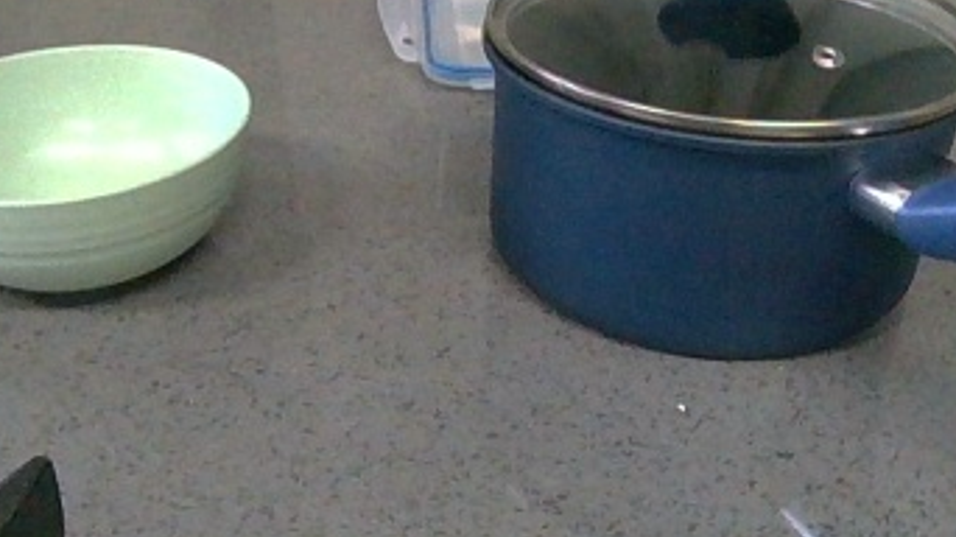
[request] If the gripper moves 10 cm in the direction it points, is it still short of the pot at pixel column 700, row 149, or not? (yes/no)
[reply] Yes.
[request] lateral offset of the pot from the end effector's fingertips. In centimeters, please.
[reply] Right: 7.8 cm.
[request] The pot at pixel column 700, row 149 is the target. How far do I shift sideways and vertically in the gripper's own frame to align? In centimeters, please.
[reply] Right: 7.8 cm and down: 7.2 cm.
